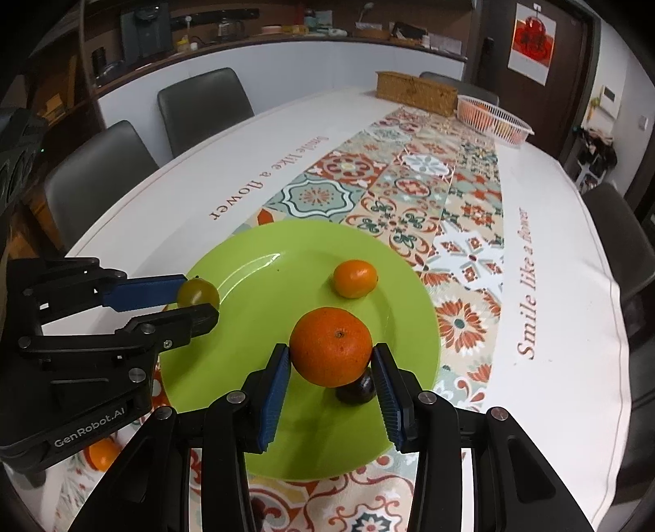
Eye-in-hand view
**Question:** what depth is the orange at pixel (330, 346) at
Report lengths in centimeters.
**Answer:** Looking through the camera, the orange at pixel (330, 346) is about 11.0 cm away.

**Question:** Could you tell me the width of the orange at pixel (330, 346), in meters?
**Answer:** To grasp the orange at pixel (330, 346), the gripper must open about 0.039 m.

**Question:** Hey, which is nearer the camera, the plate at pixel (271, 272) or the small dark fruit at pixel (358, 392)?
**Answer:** Comparing the plate at pixel (271, 272) and the small dark fruit at pixel (358, 392), the smaller distance from the camera belongs to the small dark fruit.

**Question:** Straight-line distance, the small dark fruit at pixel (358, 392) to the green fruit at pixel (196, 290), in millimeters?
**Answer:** The actual distance between the small dark fruit at pixel (358, 392) and the green fruit at pixel (196, 290) is close to 118 mm.

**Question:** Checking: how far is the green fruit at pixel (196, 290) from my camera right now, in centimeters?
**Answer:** The distance between the lens and the green fruit at pixel (196, 290) is 13.6 cm.

